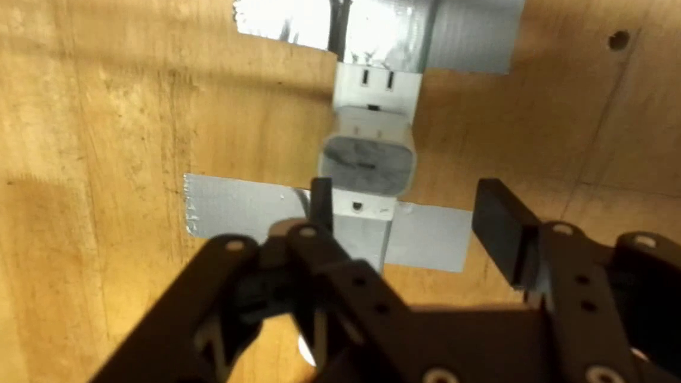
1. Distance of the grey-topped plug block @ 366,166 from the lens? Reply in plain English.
That's 193 mm.
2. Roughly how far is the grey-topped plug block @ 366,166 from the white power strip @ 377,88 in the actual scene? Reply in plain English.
I get 51 mm.
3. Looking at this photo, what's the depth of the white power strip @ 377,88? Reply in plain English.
It's 223 mm away.
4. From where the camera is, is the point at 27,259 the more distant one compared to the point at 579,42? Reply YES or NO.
YES
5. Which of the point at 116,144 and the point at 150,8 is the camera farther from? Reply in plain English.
The point at 116,144, by depth.
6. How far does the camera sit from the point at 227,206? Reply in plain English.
Roughly 289 mm from the viewpoint.
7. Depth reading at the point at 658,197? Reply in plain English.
About 265 mm.
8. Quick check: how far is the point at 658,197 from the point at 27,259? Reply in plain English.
About 427 mm apart.
